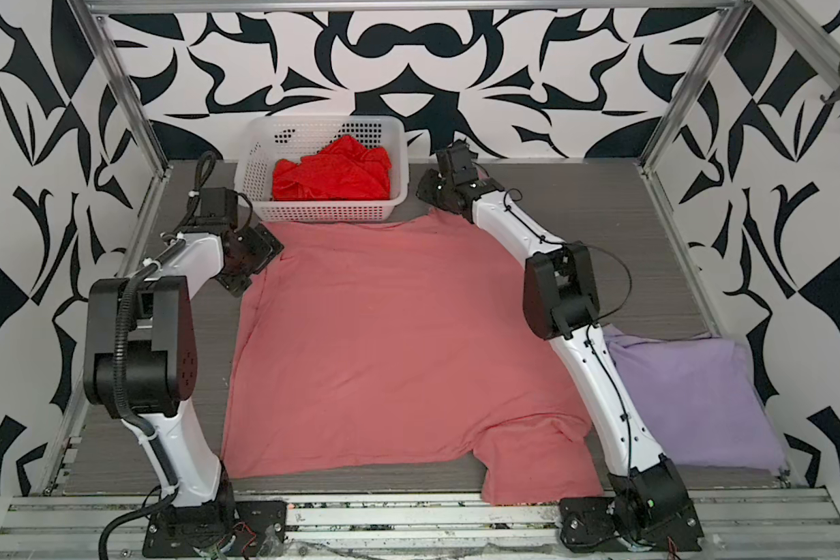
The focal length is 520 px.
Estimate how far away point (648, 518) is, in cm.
64.8
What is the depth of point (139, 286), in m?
0.547
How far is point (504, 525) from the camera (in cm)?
76.4
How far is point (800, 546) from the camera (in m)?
0.739
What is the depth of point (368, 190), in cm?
112.7
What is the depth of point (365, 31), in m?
1.030
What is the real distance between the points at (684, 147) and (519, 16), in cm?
49.6
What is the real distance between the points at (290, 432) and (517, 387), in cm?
38.7
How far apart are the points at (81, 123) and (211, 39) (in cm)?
29.4
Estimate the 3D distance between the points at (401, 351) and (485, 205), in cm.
30.4
